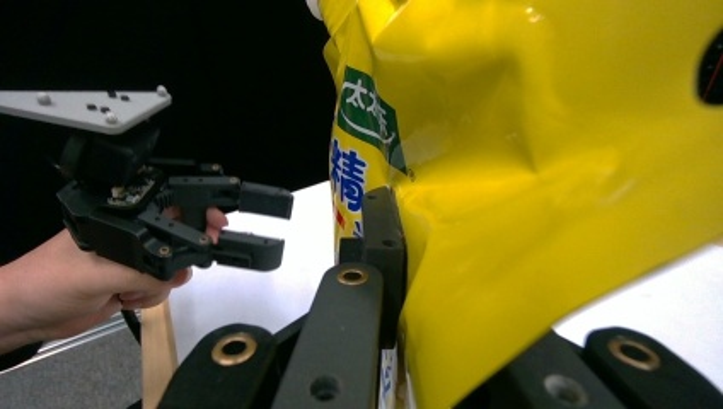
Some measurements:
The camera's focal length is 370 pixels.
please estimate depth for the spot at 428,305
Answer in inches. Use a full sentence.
Seen from the camera, the spot at 428,305 lies at a depth of 2.6 inches.
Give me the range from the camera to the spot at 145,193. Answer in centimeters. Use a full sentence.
The z-distance from the camera to the spot at 145,193 is 23.3 centimeters.
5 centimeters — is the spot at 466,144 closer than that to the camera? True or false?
false
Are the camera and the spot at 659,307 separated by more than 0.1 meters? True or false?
true
